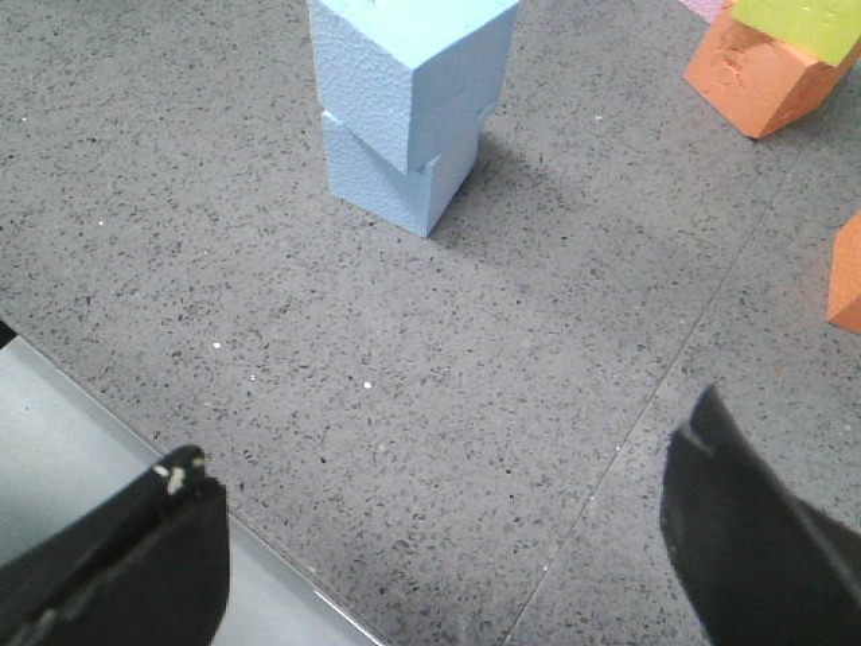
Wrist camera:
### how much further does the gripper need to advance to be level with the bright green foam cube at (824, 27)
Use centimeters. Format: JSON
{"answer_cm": 26.6}

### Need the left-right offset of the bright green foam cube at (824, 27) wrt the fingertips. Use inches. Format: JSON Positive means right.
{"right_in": 7.7}

